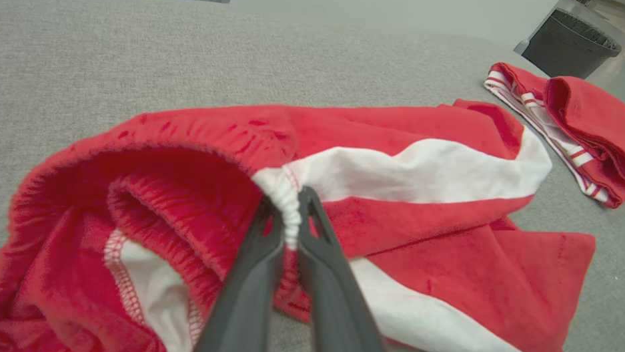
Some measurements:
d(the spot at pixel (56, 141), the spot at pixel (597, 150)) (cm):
42.5
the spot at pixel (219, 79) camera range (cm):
22.5
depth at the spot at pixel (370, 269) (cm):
14.6
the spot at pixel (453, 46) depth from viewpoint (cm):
44.4
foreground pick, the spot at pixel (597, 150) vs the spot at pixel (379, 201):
spot at pixel (379, 201)
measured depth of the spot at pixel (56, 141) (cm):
15.3
